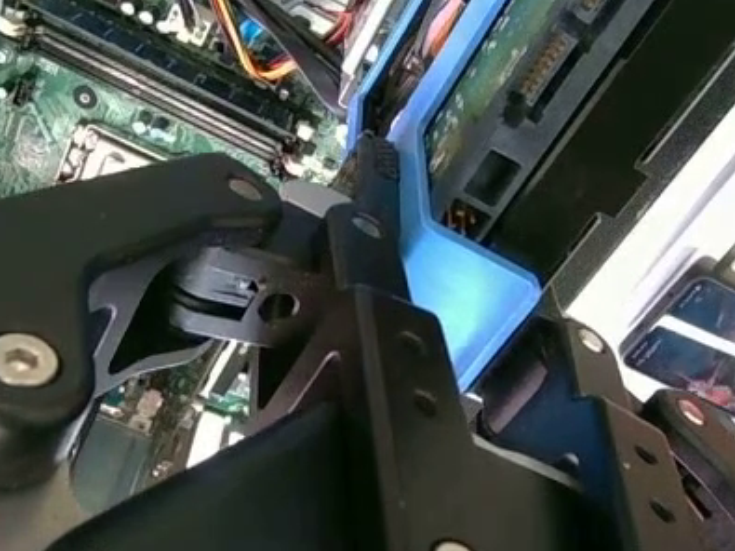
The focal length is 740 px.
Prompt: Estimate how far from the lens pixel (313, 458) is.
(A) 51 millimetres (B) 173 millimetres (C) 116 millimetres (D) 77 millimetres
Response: (D)

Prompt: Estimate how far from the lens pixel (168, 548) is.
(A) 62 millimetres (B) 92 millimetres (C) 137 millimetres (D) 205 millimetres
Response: (A)

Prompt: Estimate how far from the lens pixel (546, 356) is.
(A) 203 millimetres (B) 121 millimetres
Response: (B)

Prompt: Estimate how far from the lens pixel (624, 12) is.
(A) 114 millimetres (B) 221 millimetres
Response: (A)

